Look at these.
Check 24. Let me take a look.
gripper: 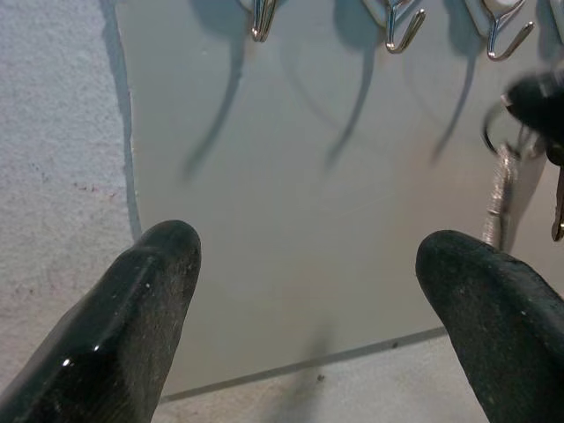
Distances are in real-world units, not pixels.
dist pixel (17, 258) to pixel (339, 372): 0.178 m
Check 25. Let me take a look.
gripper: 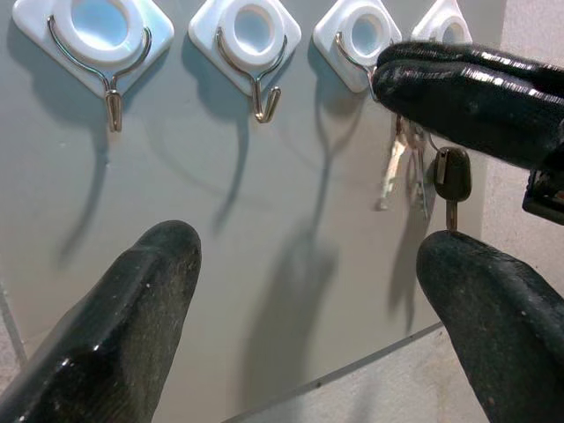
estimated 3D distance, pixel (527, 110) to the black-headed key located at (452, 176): 0.128 m
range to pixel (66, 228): 0.142 m
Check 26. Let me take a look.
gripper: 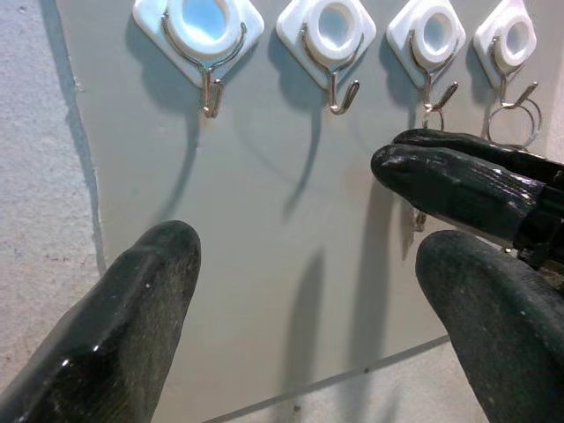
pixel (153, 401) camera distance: 0.074 m
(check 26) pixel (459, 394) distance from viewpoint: 0.294 m
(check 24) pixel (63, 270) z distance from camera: 0.147 m
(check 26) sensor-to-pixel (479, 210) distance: 0.131 m
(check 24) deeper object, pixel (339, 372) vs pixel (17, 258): pixel (339, 372)
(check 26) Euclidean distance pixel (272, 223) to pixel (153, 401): 0.116 m
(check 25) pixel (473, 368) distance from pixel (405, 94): 0.078 m
